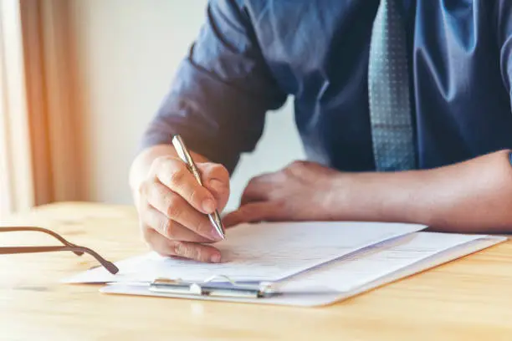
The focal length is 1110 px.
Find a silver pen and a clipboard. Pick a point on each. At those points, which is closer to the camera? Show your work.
Silver pen: at (197, 176), depth: about 120.0 cm
Clipboard: at (317, 276), depth: about 104.4 cm
Compare the depths: 104.4 < 120.0
Closer: clipboard
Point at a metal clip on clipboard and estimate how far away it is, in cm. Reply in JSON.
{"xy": [212, 287], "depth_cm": 102.8}
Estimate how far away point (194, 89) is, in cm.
160.6
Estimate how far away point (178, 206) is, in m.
1.18
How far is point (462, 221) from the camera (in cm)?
127.1
